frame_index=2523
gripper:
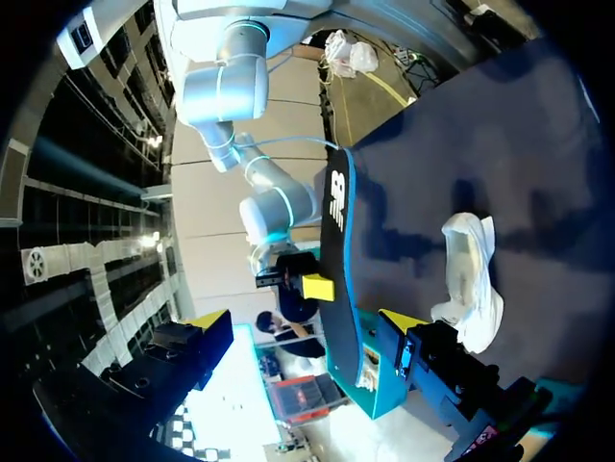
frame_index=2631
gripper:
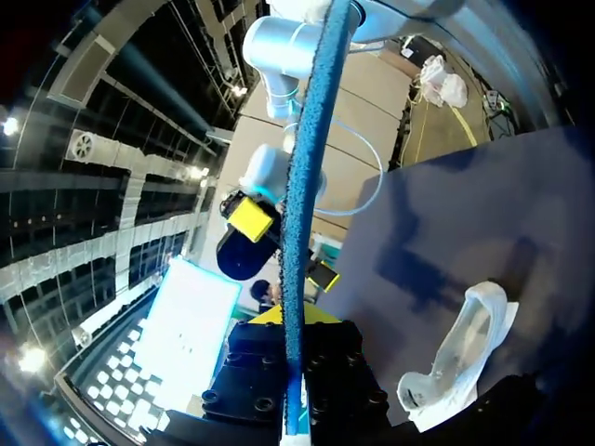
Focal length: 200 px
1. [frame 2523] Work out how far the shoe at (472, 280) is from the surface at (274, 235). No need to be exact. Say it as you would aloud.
Forty-one centimetres.
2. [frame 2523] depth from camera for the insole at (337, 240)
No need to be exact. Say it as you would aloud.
Eighteen centimetres.
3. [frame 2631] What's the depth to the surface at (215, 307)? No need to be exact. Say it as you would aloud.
One hundred thirty-four centimetres.
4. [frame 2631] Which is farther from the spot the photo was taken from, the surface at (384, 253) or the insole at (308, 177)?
The surface at (384, 253).
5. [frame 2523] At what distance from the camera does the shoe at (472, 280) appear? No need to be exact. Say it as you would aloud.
Twenty-five centimetres.
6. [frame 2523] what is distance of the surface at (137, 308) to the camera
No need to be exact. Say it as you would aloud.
Four hundred thirty centimetres.
